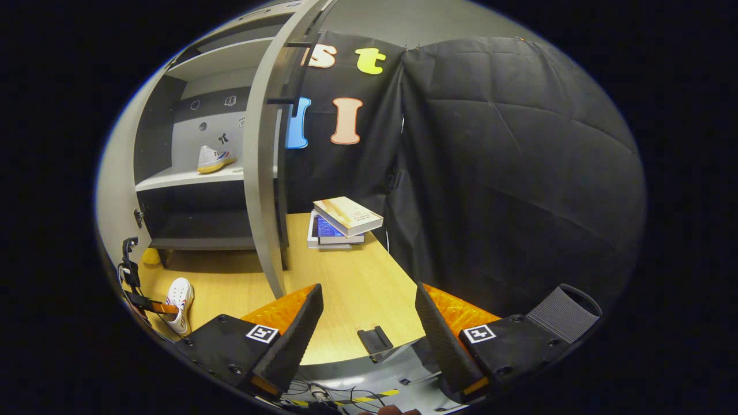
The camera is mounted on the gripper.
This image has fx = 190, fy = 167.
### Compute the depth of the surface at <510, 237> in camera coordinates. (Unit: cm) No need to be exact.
about 52 centimeters

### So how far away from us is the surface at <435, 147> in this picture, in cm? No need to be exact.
about 75 centimeters

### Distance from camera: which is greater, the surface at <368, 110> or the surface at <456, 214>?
the surface at <368, 110>

